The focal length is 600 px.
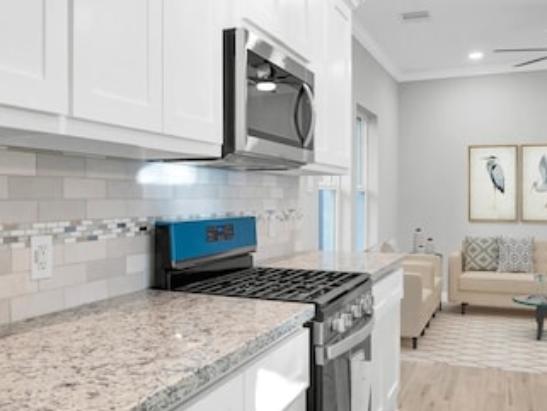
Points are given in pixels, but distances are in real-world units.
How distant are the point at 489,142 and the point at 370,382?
5.46m

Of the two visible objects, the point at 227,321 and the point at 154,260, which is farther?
the point at 154,260

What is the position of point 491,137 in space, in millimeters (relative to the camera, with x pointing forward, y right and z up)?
(7258, 2555, 792)

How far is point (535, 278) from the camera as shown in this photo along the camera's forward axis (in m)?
6.09

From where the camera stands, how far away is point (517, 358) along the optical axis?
4.73 metres

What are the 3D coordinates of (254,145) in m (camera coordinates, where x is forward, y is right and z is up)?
(2.00, -0.06, 0.20)

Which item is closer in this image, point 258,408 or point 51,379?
point 51,379

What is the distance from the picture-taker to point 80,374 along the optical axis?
3.39 feet

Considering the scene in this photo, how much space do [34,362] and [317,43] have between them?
2.15 metres

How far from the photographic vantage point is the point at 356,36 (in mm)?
5610

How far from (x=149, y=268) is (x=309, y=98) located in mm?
978

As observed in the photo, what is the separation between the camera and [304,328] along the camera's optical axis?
5.61 feet

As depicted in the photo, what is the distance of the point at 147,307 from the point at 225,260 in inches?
28.2

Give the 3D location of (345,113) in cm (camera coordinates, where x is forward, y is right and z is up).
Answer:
(328, 38, 49)

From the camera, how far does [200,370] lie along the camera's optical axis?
1.09 metres

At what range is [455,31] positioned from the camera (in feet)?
18.8

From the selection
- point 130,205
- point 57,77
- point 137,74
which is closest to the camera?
point 57,77

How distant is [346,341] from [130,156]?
92cm

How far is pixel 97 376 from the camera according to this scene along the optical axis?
1028 millimetres

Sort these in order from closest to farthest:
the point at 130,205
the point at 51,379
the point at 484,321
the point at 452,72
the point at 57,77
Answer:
the point at 51,379 → the point at 57,77 → the point at 130,205 → the point at 484,321 → the point at 452,72

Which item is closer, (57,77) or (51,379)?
(51,379)

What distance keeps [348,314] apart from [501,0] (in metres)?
3.80

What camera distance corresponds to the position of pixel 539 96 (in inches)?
279
